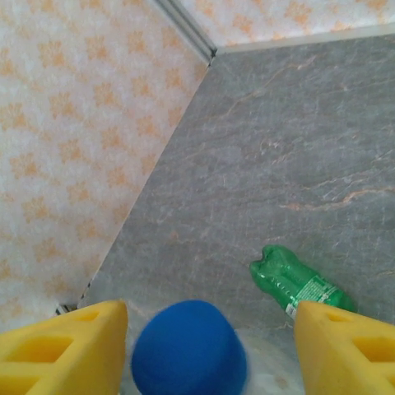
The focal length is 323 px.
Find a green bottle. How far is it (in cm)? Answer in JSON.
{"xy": [298, 284], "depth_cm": 35.5}
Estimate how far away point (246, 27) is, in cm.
70.3
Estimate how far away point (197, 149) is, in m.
0.671
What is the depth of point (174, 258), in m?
0.576
